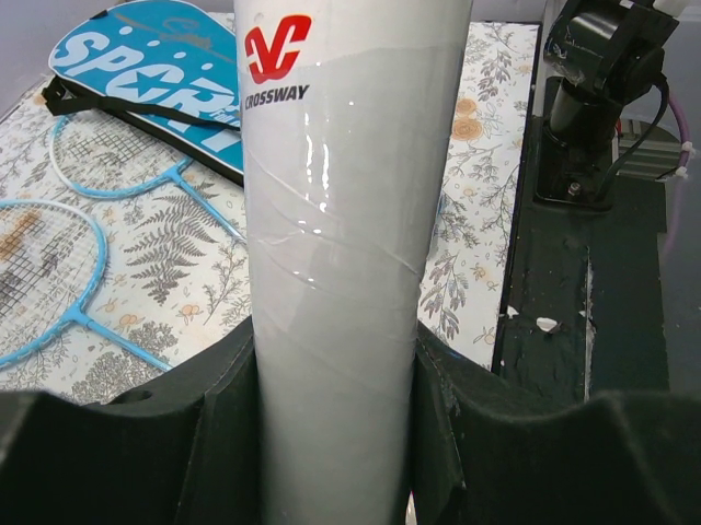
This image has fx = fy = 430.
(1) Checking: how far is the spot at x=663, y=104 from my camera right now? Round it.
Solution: about 40 cm
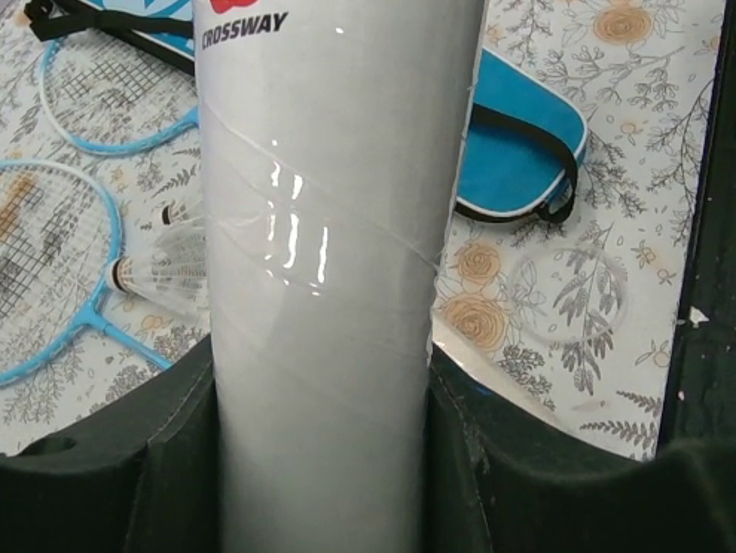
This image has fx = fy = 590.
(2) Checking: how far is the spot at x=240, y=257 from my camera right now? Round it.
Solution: about 9 cm
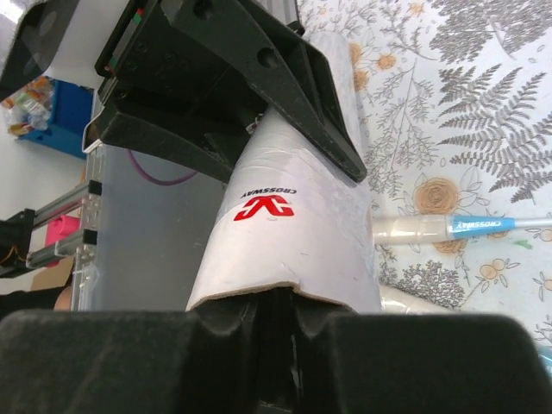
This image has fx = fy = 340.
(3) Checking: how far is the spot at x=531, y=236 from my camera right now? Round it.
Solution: about 28 cm
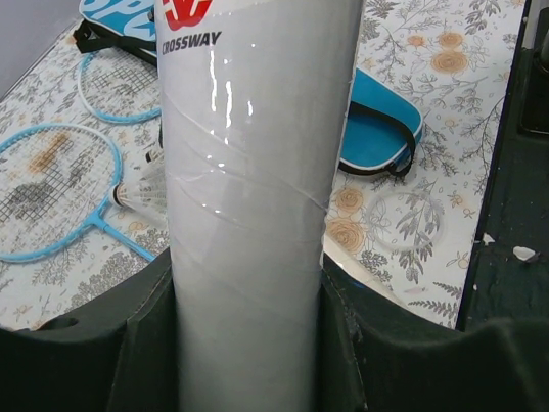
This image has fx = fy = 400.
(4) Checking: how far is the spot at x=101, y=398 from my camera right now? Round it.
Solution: about 6 cm
